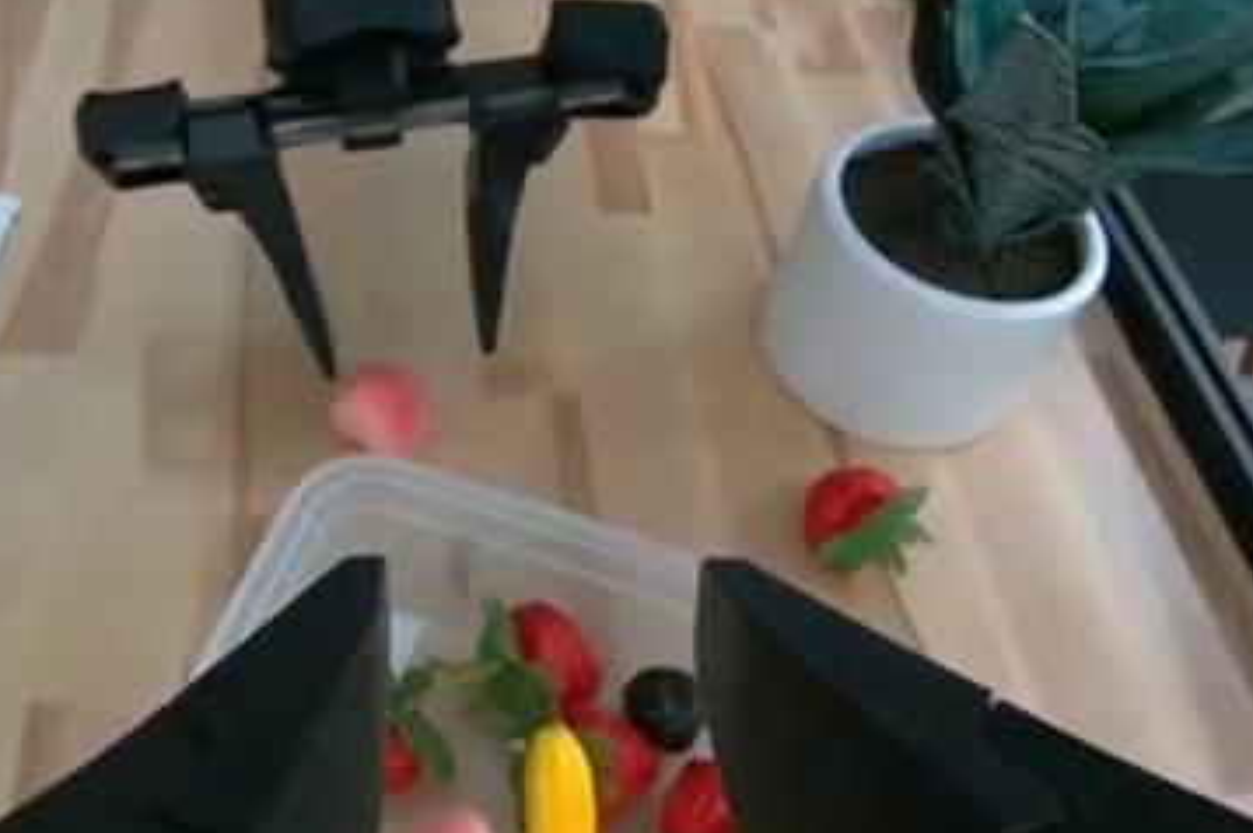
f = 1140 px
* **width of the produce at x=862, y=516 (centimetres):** 3.6
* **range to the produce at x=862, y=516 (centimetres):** 36.5
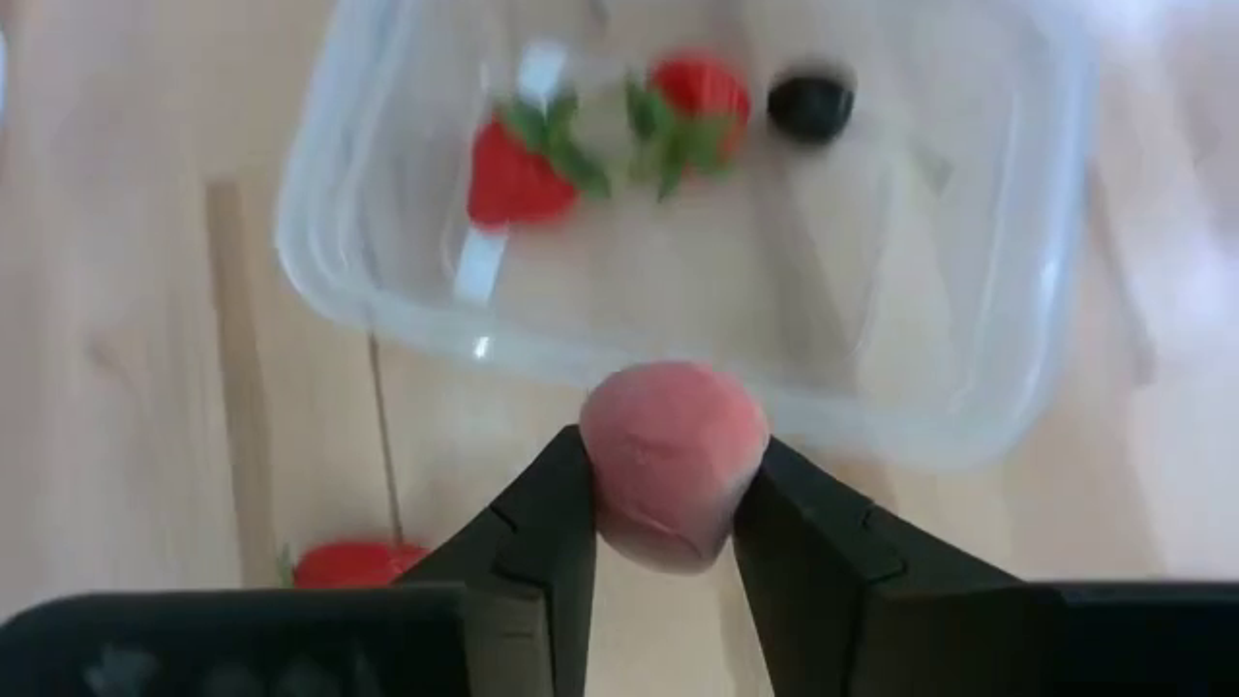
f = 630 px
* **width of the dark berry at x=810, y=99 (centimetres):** 2.3
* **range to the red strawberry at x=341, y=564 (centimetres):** 15.6
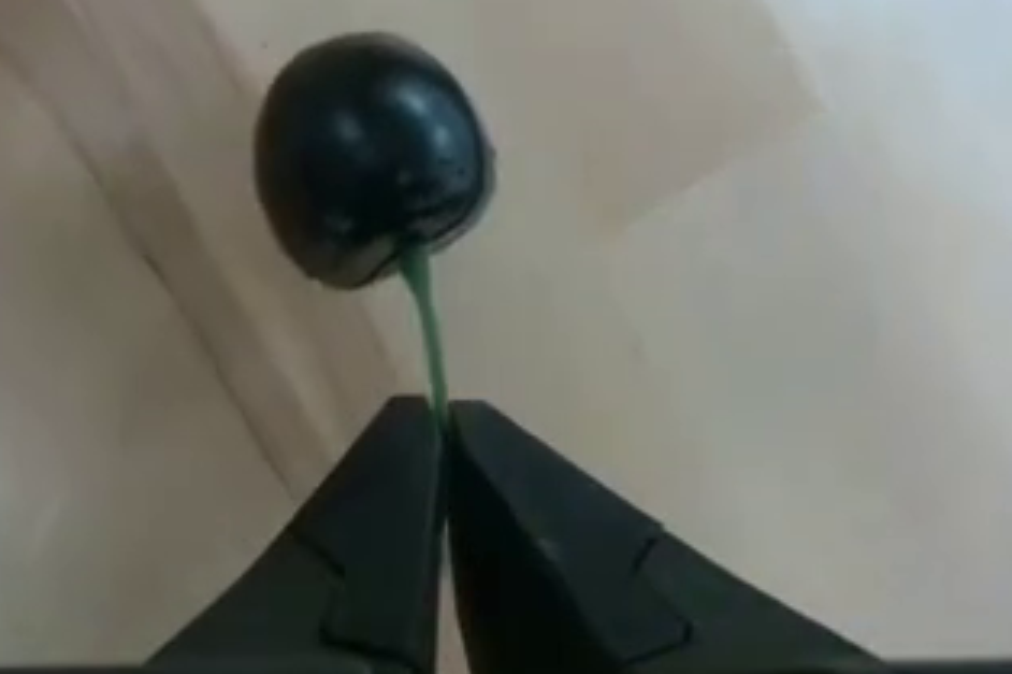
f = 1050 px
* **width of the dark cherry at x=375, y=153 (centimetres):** 2.7
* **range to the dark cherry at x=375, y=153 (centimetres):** 11.6
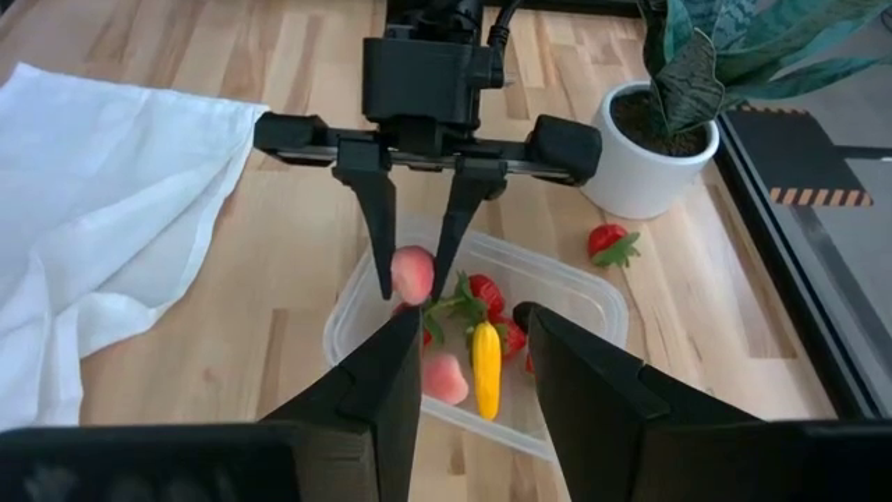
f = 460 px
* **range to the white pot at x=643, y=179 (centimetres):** 36.5
